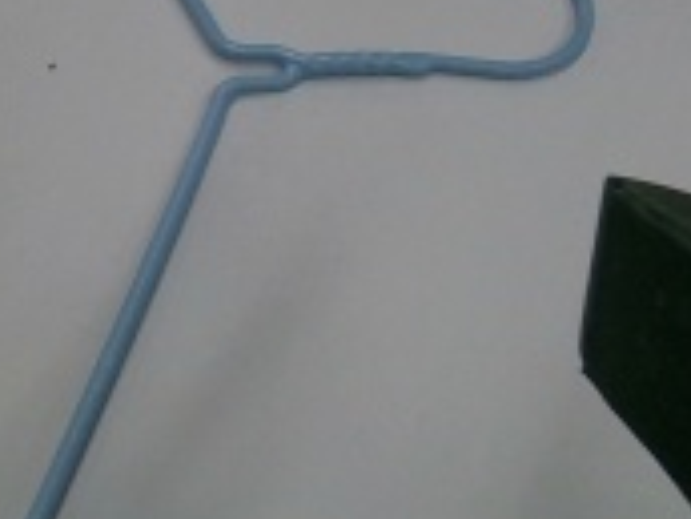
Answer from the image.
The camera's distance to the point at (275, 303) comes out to 19.5 cm.
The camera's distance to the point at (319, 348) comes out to 19.3 cm.
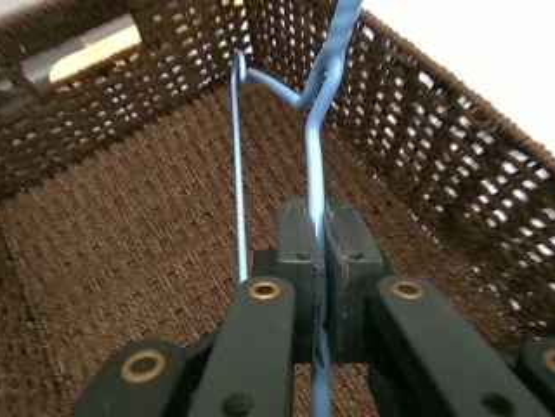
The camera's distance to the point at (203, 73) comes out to 32.4 cm.
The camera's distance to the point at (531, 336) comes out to 22.0 cm.
